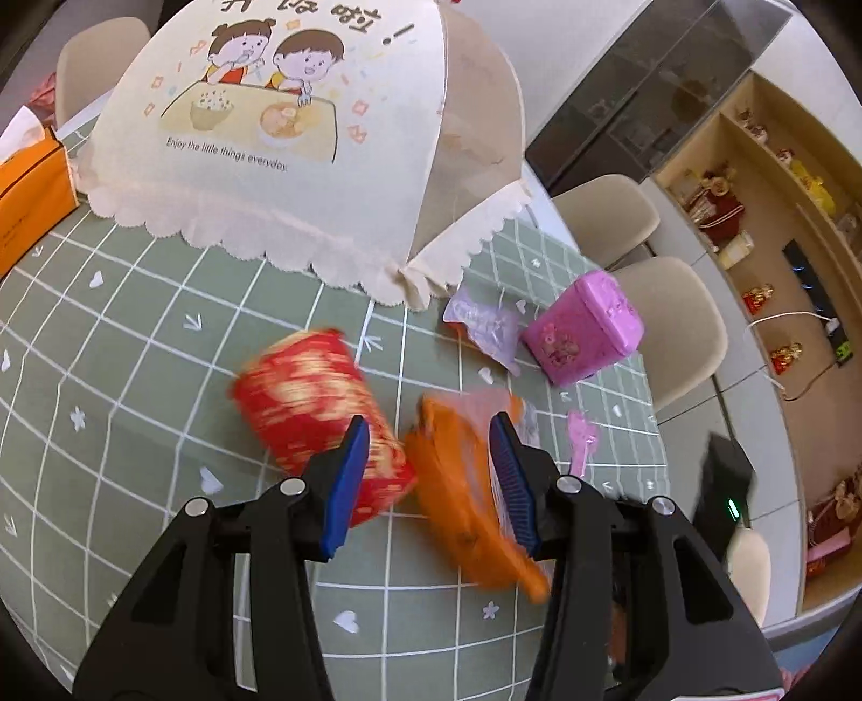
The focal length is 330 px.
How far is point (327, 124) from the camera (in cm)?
19.7
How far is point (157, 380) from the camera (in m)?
0.146
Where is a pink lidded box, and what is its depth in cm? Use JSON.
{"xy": [585, 335], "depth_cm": 25.2}
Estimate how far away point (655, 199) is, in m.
0.927
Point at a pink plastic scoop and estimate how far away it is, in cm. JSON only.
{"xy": [582, 440], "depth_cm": 28.6}
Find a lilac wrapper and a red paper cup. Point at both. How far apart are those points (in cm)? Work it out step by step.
Lilac wrapper: pixel (485, 324), depth ≈ 29.8 cm
Red paper cup: pixel (318, 416), depth ≈ 13.5 cm
Difference across the image ≈ 11.1 cm
Depth difference = 29.8 − 13.5 = 16.3 cm
Straight-line distance = √(difference across the image² + depth difference²) = √(11.1² + 16.3²) = 19.7 cm
